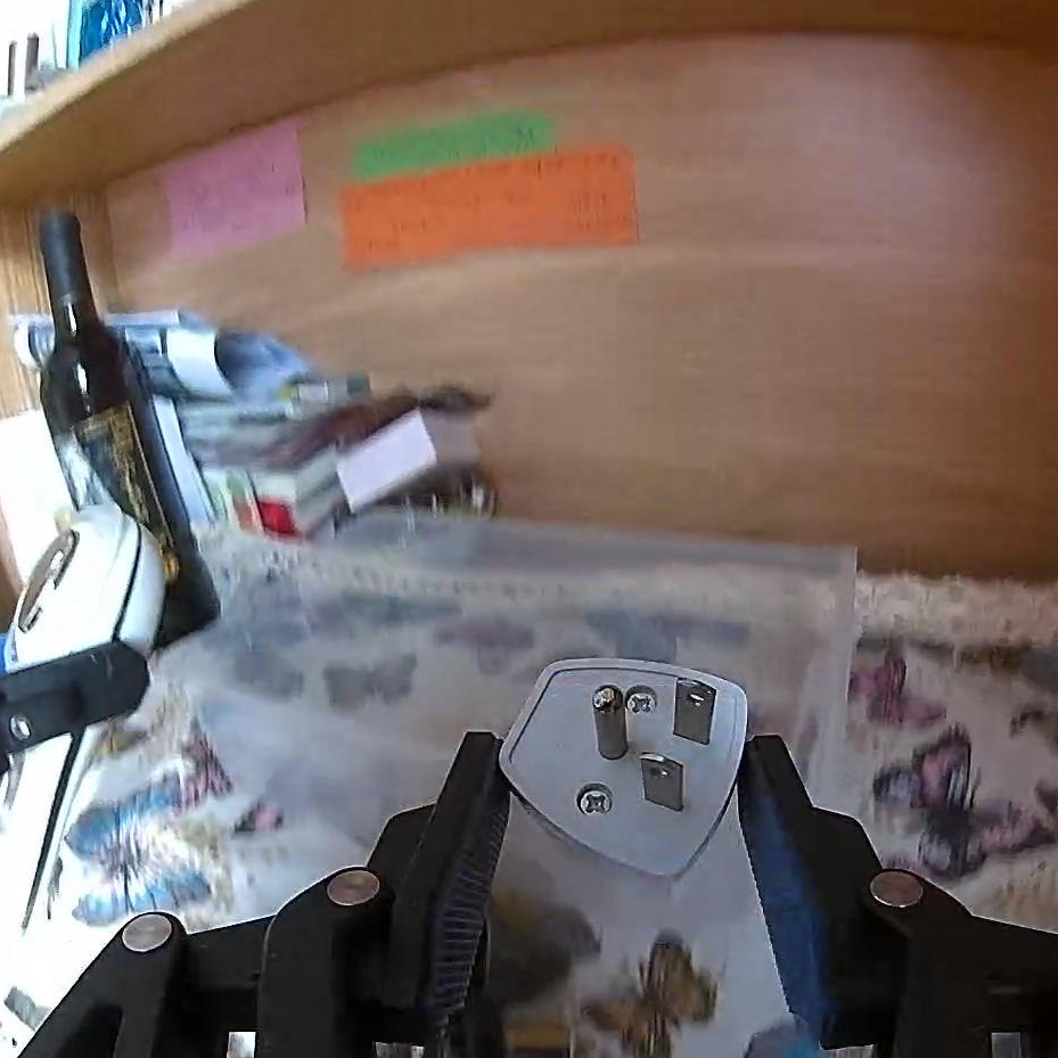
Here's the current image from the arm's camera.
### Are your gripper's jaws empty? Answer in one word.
No

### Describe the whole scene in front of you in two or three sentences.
My black gripper is holding a pale plug with two flat blades and a round pin, above a surface with a butterfly pattern and a translucent sheet on top. On the left are a dark bottle, a white device and a messy pile of books or papers. Pink, green and orange notes are stuck to the wooden panel behind.

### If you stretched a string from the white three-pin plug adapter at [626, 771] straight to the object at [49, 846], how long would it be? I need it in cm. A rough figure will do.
31 cm

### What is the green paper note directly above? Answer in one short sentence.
The green note is directly above an orange paper note.

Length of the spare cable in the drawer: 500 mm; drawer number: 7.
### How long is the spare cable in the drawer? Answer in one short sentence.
The spare cable in the drawer is 500 mm long.

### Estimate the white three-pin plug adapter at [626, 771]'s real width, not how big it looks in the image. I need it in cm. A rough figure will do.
4 cm

